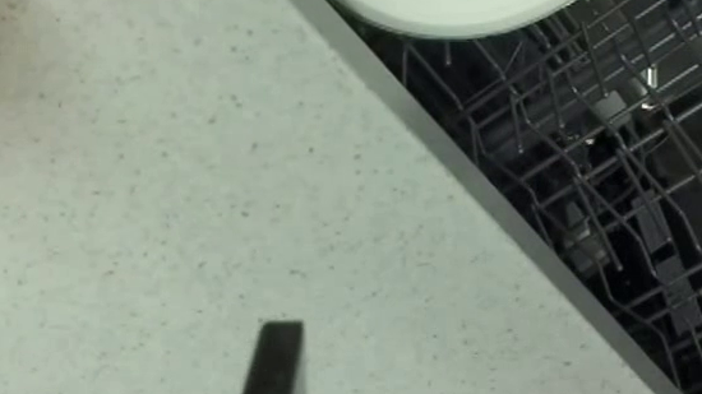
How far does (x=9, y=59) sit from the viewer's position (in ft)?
1.064

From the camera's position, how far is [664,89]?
0.645m

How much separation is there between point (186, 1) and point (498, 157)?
39.1cm

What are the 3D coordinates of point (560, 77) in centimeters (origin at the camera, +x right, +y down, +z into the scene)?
(14.3, -8.1, 63.9)

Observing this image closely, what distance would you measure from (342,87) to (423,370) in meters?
0.133

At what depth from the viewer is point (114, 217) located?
357 millimetres

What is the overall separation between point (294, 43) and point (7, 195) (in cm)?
12.8

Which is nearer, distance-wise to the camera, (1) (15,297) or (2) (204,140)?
(2) (204,140)

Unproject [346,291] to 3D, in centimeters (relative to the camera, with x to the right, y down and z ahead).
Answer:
(-0.2, 3.8, 37.0)

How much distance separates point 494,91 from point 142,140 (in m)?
0.349

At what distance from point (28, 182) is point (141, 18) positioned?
3.27 inches

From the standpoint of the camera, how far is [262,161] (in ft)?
1.116

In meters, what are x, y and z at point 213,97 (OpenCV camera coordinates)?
(-0.048, -0.034, 0.327)

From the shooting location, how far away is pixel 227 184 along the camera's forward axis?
0.346 m

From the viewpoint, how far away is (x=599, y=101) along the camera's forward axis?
0.669 meters

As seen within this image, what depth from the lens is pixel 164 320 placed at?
38.4 centimetres

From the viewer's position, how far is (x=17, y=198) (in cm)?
35.5

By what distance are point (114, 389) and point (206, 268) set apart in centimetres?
8.2

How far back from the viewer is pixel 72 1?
0.312 metres
